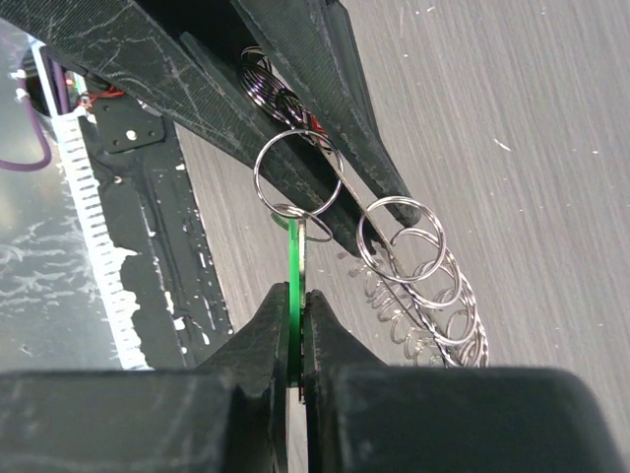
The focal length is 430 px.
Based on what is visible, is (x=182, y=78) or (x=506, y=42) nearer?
(x=182, y=78)

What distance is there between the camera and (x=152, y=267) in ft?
1.566

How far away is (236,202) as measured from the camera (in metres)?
0.491

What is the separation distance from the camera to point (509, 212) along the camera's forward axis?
0.526 meters

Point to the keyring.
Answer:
(257, 179)

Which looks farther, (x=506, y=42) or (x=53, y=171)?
(x=506, y=42)

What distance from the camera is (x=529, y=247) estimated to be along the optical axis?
0.528m

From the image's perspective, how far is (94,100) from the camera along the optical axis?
47.0cm

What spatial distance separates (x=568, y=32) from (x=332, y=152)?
0.581 metres

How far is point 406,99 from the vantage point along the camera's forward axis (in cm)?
51.6

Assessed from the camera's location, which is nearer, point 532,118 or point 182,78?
point 182,78

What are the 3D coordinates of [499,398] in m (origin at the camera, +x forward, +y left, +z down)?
(0.033, -0.014, 0.012)

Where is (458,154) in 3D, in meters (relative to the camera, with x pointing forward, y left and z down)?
(0.521, -0.174, -0.100)

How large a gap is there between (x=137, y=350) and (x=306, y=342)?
17.35 inches

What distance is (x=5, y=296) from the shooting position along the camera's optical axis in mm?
459

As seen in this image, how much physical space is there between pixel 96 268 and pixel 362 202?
0.443 metres

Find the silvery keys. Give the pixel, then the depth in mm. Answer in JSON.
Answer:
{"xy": [407, 246], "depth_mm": 118}

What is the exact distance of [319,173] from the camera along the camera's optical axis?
0.371 ft

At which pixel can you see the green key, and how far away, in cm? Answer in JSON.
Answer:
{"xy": [293, 251], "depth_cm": 11.7}

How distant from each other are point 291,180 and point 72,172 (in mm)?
452
